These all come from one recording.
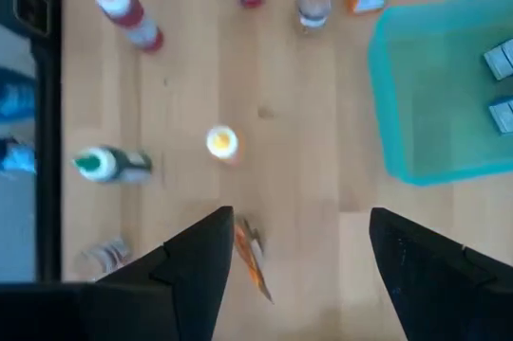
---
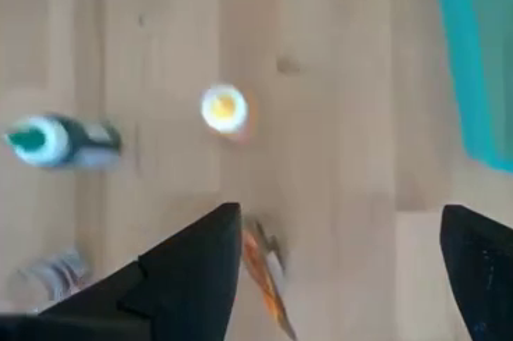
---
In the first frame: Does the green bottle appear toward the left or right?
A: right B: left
B
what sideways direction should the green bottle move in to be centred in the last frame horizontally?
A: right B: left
A
